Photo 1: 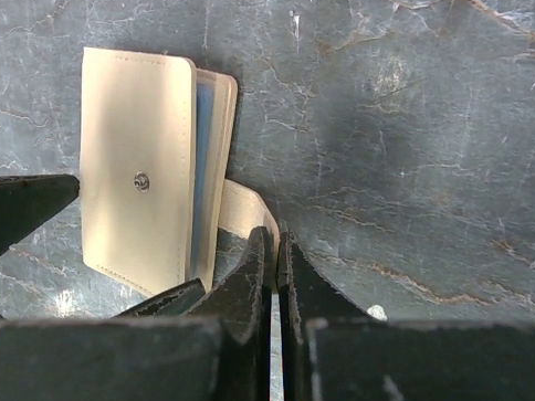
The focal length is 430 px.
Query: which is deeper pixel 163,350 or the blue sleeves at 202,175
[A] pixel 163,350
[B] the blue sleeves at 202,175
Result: [B]
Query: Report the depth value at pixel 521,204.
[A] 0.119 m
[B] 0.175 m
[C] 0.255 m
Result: [A]
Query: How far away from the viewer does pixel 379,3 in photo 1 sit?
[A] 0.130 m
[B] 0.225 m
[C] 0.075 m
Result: [A]
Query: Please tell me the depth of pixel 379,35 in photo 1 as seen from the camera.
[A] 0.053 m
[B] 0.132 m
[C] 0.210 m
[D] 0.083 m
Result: [B]
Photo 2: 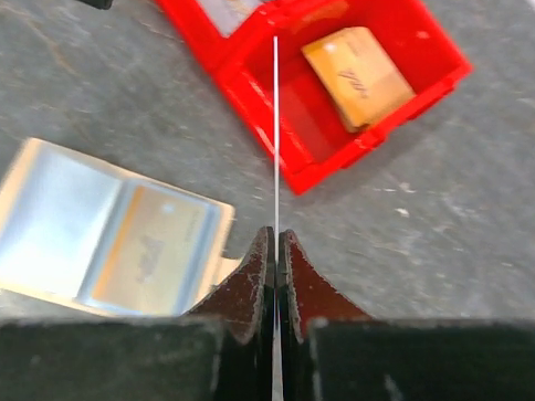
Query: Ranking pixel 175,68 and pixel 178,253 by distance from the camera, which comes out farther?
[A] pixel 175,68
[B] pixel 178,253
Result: [A]
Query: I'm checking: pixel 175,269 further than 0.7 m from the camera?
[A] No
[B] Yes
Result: [A]
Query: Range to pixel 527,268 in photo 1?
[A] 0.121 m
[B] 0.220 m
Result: [A]
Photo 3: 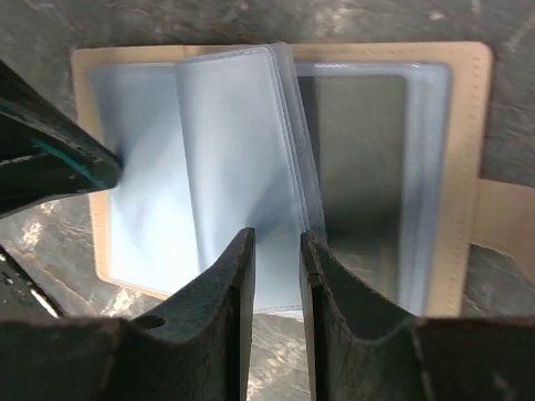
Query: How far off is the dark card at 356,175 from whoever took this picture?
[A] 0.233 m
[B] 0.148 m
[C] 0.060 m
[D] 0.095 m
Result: [B]
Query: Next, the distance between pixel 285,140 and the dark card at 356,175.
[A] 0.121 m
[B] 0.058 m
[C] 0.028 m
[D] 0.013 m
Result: [C]
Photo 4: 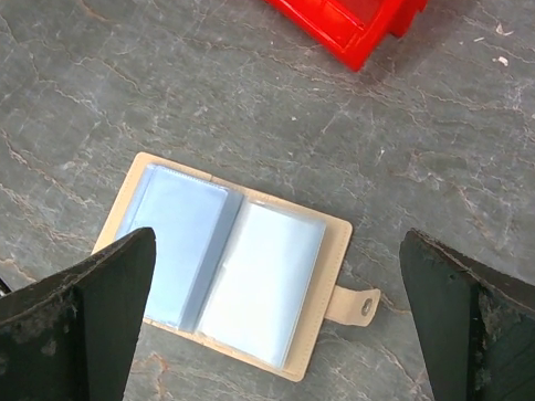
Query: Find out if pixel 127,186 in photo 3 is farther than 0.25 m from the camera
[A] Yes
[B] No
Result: [B]
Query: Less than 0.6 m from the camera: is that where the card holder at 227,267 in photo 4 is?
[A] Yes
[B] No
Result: [A]
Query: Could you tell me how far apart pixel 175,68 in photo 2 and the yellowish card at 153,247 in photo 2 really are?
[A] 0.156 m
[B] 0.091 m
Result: [A]
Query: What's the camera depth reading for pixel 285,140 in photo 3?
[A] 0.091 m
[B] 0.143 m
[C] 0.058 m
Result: [B]
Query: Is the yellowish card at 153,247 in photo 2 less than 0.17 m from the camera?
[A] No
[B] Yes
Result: [A]
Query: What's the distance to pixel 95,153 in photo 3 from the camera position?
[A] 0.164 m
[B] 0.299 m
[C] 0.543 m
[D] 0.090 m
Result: [A]
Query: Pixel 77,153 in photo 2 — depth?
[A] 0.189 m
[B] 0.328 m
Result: [B]
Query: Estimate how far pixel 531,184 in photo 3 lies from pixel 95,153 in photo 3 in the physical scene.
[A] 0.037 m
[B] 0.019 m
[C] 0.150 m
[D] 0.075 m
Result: [C]
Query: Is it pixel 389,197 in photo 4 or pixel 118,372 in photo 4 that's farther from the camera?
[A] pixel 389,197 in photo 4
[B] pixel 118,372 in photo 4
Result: [A]
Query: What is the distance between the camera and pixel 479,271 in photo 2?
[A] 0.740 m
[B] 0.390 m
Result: [B]
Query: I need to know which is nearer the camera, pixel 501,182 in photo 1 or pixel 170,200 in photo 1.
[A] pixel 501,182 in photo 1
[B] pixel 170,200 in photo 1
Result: [A]
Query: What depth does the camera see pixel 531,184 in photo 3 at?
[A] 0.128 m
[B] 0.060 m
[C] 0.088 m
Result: [A]
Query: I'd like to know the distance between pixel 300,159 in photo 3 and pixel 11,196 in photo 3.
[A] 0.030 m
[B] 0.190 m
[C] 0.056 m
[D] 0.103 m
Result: [D]
